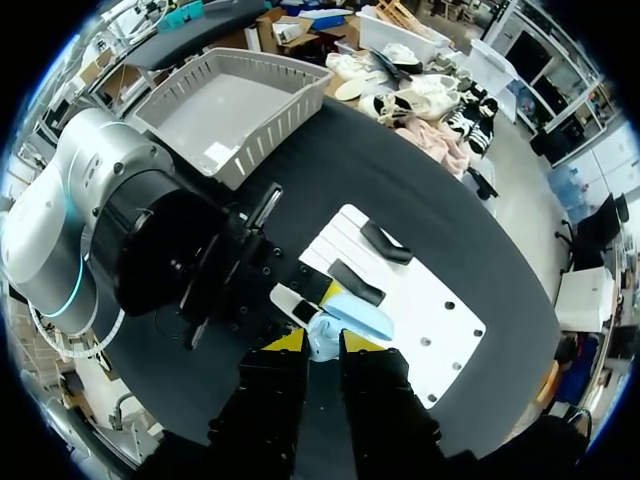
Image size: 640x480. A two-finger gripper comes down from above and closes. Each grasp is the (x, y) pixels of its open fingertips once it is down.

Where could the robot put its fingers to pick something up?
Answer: [[371, 258], [391, 233]]

